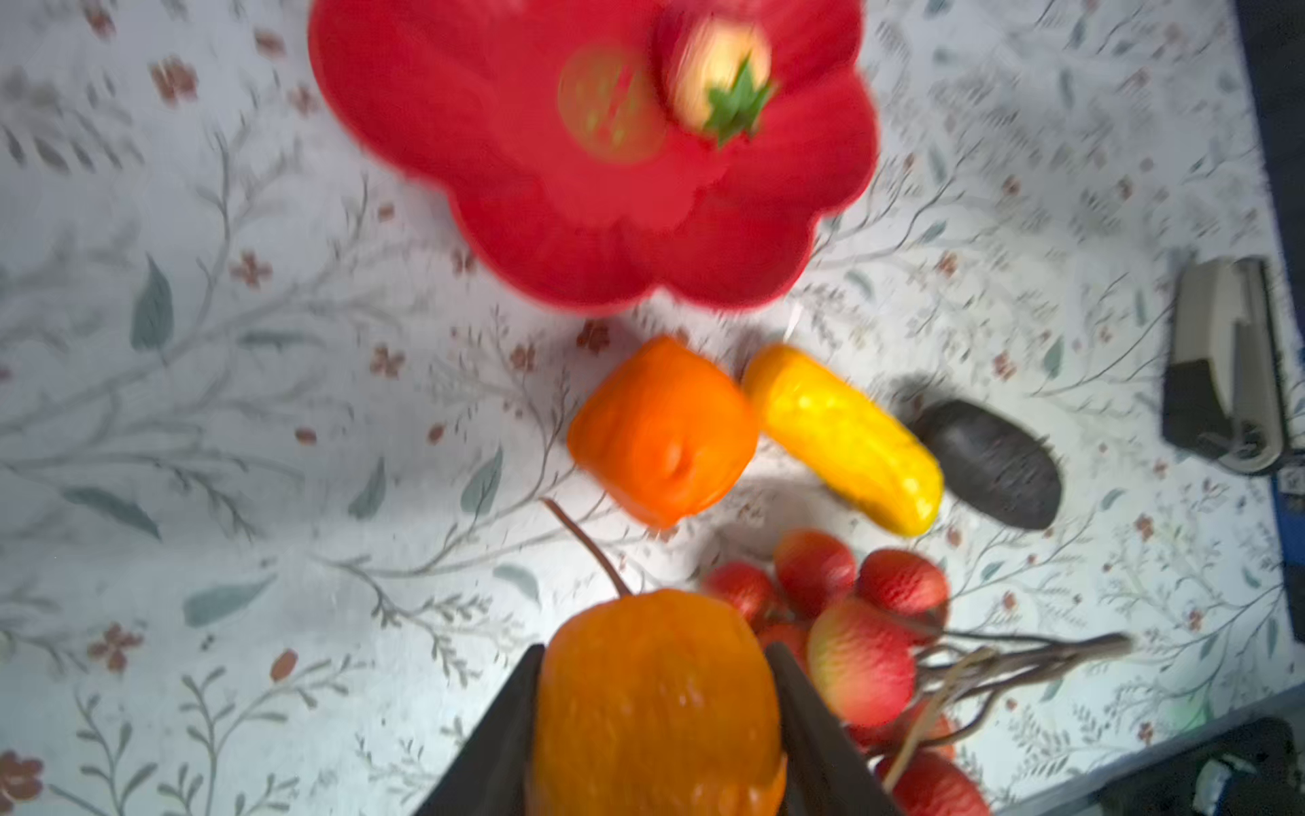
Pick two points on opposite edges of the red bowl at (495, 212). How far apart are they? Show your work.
Actual span: about 22.4 cm
Edges: (376, 156), (877, 156)
Span in pixels = 877 - 376 = 501 px
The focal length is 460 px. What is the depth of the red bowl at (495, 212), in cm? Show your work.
Distance = focal length * actual span / span in pixels = 460 * 22.4 / 501 = 20.6 cm
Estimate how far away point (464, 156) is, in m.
0.203
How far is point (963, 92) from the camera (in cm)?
32.6
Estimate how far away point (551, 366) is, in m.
0.223
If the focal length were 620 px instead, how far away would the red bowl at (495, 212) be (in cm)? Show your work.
Distance = focal length * actual span / span in pixels = 620 * 22.4 / 501 = 27.7 cm
